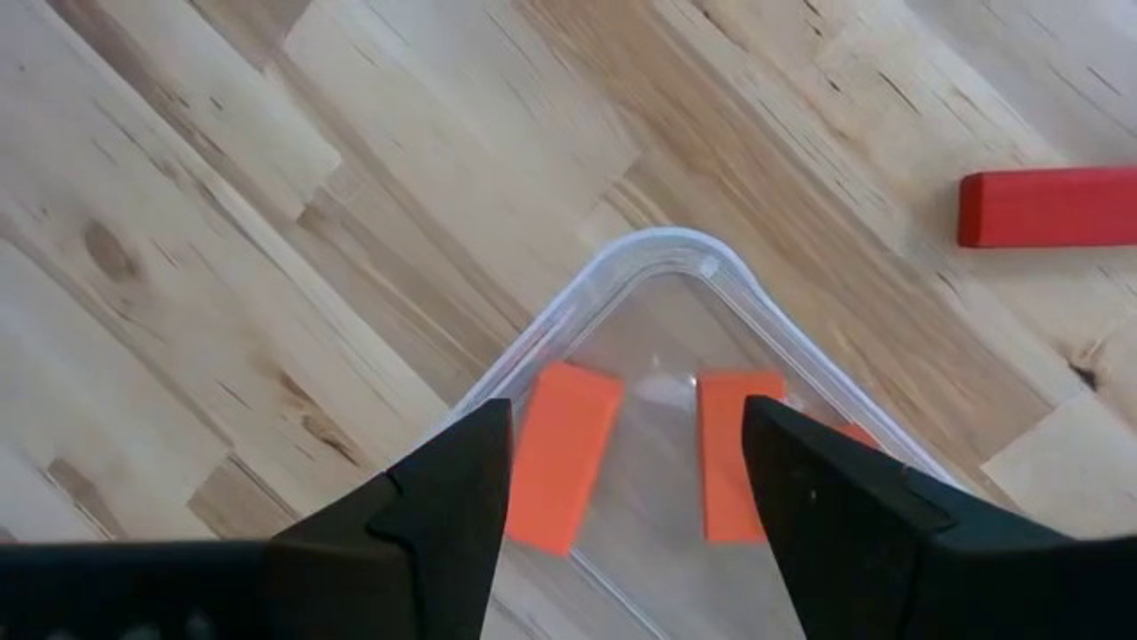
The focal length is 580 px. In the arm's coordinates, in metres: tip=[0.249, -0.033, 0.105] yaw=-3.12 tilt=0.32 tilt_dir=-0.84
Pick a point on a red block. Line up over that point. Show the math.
Red block: pixel (1049, 207)
Where the gripper would land: (671, 333)
Gap right in the image: about 0.120 m
Gap up in the image: about 0.046 m
Image right, in the arm's axes = (cos(yaw), sin(yaw)) = (cos(-3.12), sin(-3.12)) = (-1.000, -0.022)
Image up, in the arm's axes = (-sin(yaw), cos(yaw)) = (0.022, -1.000)
Move = gap right * image right + gap up * image up = 0.120 * (-1.000, -0.022) + 0.046 * (0.022, -1.000) = (-0.119, -0.049) m
New position = tip + move = (0.249, -0.033) + (-0.119, -0.049) = (0.130, -0.082) m
Distance to move = sqrt((-0.119)^2 + (-0.049)^2) = 0.129 m
Lined up already (within 0.02 m)? 0.129 >= 0.02, so no
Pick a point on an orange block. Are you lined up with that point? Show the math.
Orange block: pixel (574, 400)
Where the gripper would land: (671, 333)
Gap right in the image: about -0.031 m
Gap up in the image: about -0.020 m
Image right, in the arm's axes = (cos(yaw), sin(yaw)) = (cos(-3.12), sin(-3.12)) = (-1.000, -0.022)
Image up, in the arm's axes = (-sin(yaw), cos(yaw)) = (0.022, -1.000)
Move = gap right * image right + gap up * image up = -0.031 * (-1.000, -0.022) + (-0.020) * (0.022, -1.000) = (0.031, 0.021) m
New position = tip + move = (0.249, -0.033) + (0.031, 0.021) = (0.280, -0.012) m
Distance to move = sqrt(0.031^2 + 0.021^2) = 0.037 m
Lined up (within 0.02 m)? 0.037 >= 0.02, so no
